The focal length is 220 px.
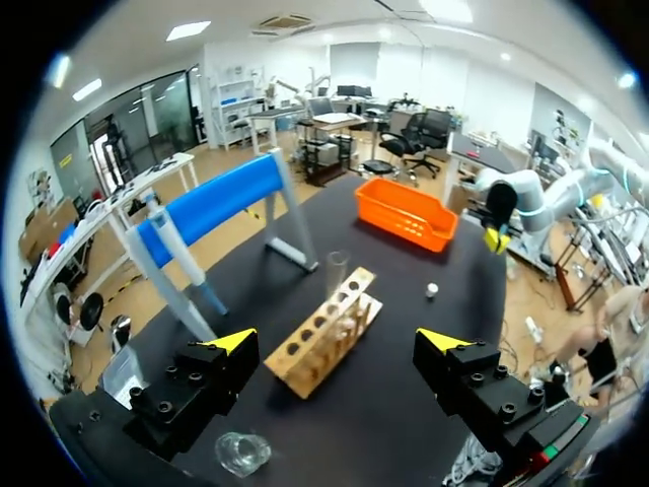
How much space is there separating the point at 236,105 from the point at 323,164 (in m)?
2.797

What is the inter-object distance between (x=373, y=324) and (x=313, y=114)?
7.229ft

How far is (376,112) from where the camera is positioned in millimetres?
2107

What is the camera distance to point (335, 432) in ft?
0.854

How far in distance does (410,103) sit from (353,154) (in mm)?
2017

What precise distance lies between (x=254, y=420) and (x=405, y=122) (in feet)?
13.683

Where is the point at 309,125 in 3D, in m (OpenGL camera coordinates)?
(-0.242, 1.223, -1.773)

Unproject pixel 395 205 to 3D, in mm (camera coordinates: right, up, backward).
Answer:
(198, 160, -675)

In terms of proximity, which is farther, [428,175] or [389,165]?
[428,175]

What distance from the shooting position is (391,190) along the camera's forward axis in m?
0.659

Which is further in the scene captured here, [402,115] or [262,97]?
[262,97]

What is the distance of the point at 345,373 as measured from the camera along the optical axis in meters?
0.338

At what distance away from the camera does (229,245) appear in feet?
5.487

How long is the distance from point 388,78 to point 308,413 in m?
5.837

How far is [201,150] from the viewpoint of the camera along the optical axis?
3831mm

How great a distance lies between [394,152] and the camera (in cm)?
197.1

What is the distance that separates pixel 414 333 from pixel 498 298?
28.0 centimetres

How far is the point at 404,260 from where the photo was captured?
1.760 ft

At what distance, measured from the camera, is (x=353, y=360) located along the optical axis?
0.357 meters

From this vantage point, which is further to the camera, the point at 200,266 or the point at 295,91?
the point at 295,91

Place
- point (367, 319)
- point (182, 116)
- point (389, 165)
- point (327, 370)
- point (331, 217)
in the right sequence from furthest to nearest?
1. point (182, 116)
2. point (389, 165)
3. point (331, 217)
4. point (367, 319)
5. point (327, 370)

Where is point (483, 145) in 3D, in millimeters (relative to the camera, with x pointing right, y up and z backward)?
(1745, 1285, -1863)

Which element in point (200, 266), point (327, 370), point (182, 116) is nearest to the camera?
point (327, 370)
